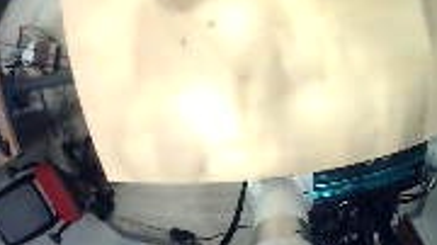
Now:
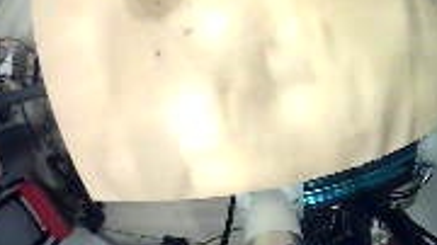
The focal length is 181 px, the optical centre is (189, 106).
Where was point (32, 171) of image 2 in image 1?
[47, 155]
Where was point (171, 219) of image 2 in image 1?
[179, 212]
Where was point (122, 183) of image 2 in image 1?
[140, 165]
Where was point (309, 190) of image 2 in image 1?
[319, 183]
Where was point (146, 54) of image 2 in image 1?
[171, 44]
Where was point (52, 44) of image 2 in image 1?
[79, 31]
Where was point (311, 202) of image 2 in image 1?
[320, 196]
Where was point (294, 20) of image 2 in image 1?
[312, 18]
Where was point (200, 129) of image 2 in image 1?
[218, 117]
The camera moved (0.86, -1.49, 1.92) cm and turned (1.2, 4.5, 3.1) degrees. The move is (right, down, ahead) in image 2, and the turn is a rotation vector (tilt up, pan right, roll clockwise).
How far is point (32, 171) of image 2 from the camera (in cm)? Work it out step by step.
Same point in image 1: (47, 155)
Lens distortion: too large to triangulate
Depth ≈ 156.6 cm
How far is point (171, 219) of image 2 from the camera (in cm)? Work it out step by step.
Same point in image 1: (179, 212)
Lens distortion: too large to triangulate
Depth ≈ 129.0 cm
